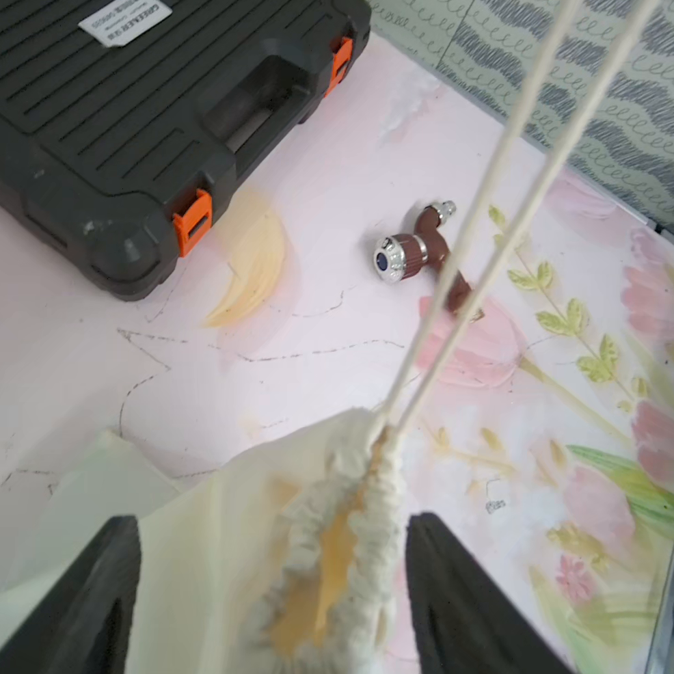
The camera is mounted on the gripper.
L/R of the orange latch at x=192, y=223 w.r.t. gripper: Left
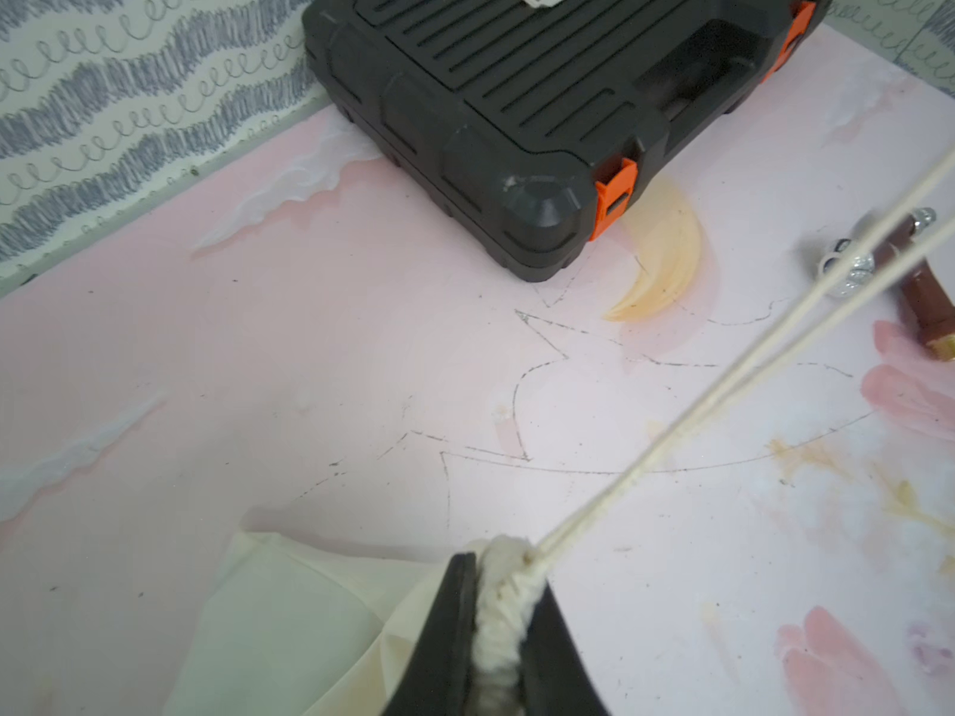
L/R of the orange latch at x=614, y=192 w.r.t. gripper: Right
